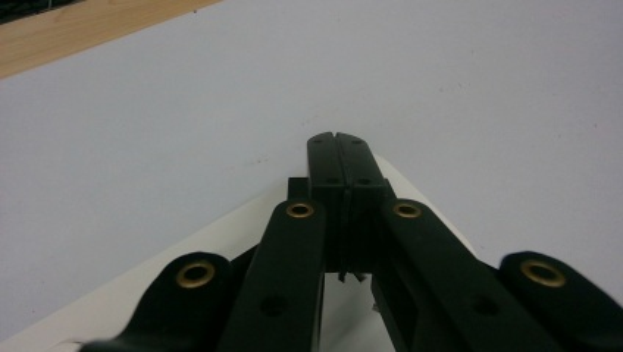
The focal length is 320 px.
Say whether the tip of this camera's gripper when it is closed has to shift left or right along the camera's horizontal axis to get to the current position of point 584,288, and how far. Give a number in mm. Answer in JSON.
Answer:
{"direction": "right", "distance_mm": 43}

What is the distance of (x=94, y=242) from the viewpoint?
0.131 m

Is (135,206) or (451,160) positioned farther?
(451,160)

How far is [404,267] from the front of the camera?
0.210ft

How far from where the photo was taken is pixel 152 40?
21.2cm

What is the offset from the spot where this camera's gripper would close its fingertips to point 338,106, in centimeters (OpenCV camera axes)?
(1.1, -3.5, 7.5)

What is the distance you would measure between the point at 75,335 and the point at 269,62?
0.169m

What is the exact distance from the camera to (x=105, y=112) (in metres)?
0.172

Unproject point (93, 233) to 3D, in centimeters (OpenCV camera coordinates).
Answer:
(-9.2, 2.4, 13.3)

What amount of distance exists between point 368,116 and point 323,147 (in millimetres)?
85

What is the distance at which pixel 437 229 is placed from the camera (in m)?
0.070

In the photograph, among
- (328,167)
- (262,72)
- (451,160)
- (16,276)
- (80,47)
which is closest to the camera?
(328,167)

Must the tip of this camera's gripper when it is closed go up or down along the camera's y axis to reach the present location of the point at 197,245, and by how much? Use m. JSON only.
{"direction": "down", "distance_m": 0.027}

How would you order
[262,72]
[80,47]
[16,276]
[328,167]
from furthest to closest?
1. [80,47]
2. [262,72]
3. [16,276]
4. [328,167]

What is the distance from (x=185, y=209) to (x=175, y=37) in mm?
136

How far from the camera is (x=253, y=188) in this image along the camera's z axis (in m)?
0.149

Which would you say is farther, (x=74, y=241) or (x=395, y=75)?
(x=395, y=75)

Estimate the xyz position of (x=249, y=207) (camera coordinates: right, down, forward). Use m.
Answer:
(-0.021, 0.010, 0.106)

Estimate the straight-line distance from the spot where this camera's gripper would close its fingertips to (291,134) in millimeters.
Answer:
66

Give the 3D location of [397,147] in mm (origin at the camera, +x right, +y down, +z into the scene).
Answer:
(45, -15, 169)

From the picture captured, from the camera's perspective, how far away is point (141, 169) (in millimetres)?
152

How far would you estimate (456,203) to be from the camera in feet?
0.497

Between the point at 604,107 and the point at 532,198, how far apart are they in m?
0.096

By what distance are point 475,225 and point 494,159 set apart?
0.044 meters

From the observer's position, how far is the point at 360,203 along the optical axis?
8.3cm

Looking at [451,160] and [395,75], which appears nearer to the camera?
[451,160]

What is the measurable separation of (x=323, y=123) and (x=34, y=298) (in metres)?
0.144
